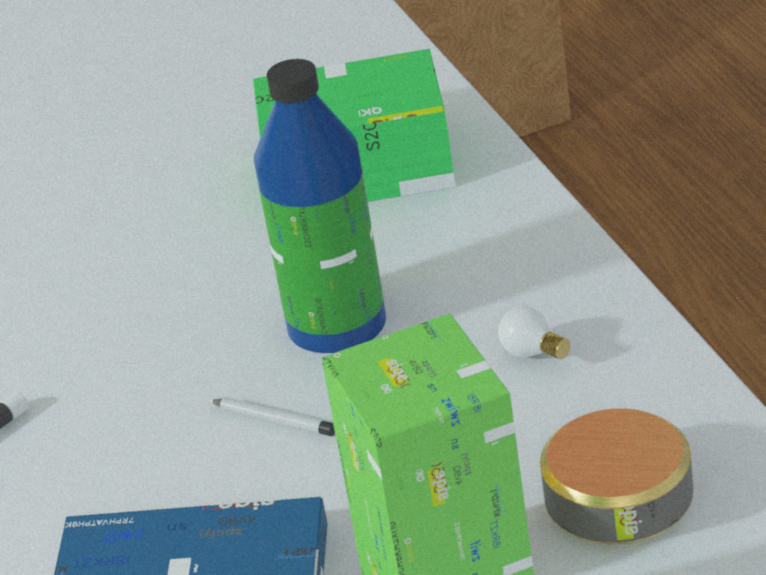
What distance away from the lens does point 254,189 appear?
5.506ft

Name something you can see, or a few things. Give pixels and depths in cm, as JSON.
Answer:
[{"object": "can", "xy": [617, 476], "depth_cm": 132.9}]

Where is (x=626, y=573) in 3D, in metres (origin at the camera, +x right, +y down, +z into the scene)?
(0.134, 0.157, 1.316)

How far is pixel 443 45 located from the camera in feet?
8.94

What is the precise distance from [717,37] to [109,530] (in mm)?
1748

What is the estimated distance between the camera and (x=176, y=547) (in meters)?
1.35

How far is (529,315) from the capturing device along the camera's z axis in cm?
146.7

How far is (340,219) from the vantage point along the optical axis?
1.46m

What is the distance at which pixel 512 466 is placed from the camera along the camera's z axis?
115.2 cm

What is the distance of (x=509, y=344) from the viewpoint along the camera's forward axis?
1.47m

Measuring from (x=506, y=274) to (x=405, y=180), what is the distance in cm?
12.3

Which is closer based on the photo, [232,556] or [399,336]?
[399,336]

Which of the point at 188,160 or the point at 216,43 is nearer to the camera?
the point at 188,160

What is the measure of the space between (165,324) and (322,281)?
136 mm

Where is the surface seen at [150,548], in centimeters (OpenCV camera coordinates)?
(-13.2, 14.8, 135.4)

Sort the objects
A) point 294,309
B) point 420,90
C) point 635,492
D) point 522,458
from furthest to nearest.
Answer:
point 420,90
point 294,309
point 522,458
point 635,492

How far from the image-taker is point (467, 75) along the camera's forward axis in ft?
9.05

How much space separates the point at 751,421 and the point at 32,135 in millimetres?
636
